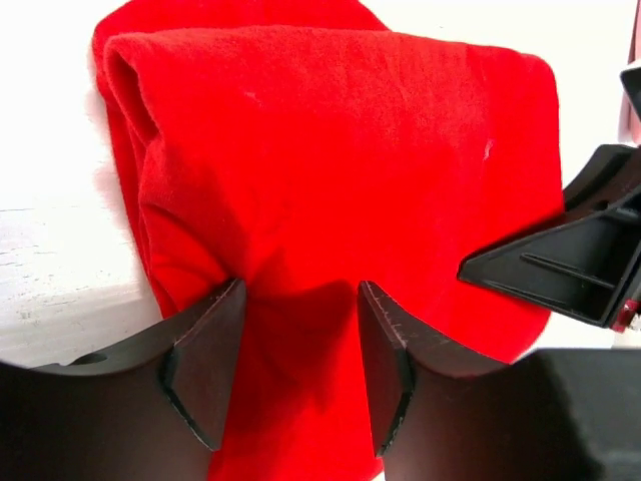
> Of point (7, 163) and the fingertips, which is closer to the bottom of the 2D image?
the fingertips
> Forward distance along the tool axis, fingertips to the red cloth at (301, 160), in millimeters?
32
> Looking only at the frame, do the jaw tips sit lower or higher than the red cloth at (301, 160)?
lower
